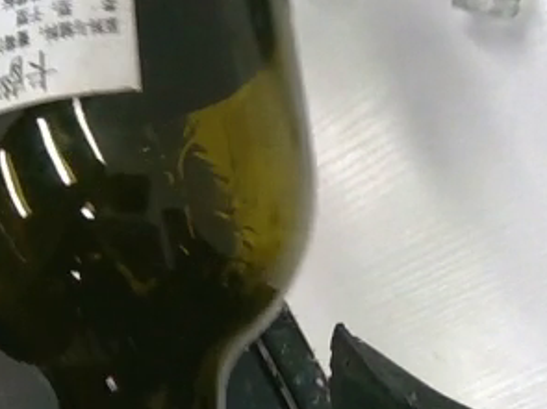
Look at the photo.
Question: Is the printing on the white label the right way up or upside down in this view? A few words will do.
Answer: Upside down

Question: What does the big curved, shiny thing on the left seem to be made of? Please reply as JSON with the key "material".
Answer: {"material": "dark green or olive glass"}

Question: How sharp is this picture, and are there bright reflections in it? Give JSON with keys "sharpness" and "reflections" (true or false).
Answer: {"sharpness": "somewhat soft and blurry", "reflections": true}

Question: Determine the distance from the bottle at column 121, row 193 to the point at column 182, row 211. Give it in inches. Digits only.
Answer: 0.4

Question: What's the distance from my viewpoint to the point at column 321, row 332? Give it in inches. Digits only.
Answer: 16.2

